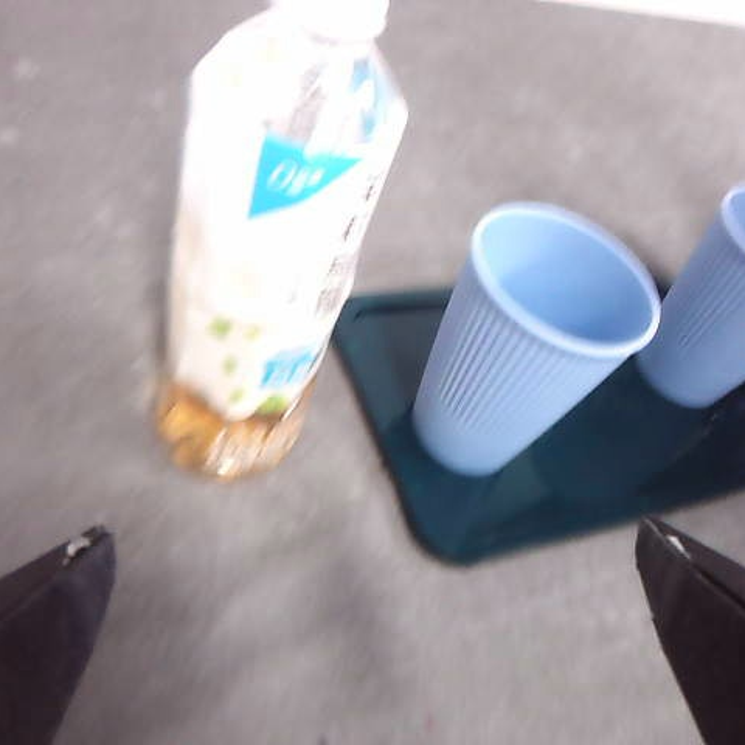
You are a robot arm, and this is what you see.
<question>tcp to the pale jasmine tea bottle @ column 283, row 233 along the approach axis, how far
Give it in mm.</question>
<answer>103</answer>
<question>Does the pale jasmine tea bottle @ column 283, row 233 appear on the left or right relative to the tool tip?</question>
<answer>left</answer>
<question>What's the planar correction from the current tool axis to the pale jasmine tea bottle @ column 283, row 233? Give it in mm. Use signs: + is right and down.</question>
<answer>-29, -37</answer>
